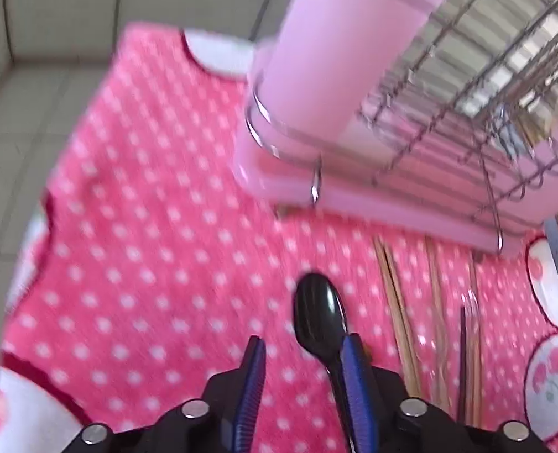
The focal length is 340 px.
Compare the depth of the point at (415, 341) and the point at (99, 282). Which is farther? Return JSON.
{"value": "point at (415, 341)"}
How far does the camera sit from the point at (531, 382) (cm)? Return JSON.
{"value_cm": 23.6}
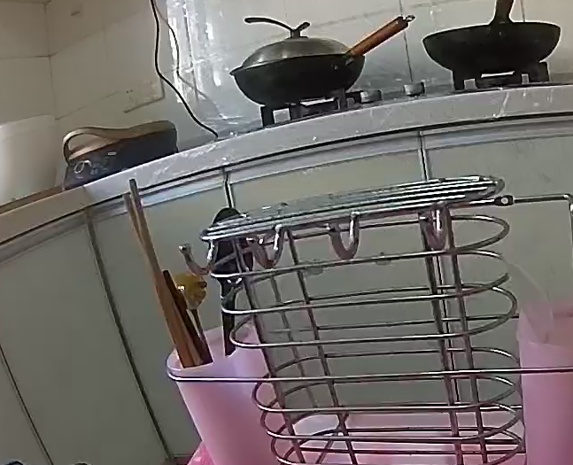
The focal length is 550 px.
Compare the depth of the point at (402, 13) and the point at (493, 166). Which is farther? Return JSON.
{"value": "point at (402, 13)"}
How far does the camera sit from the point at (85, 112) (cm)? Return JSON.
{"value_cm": 187.5}
